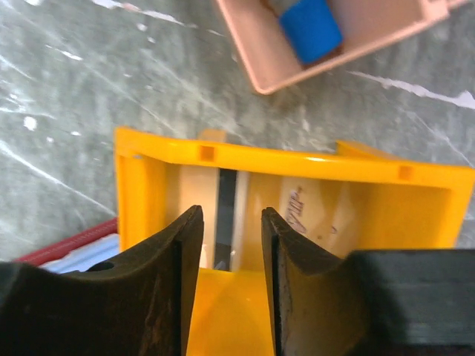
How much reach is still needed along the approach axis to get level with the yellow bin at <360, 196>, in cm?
3.8 centimetres.
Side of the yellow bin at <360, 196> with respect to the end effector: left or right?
Right.
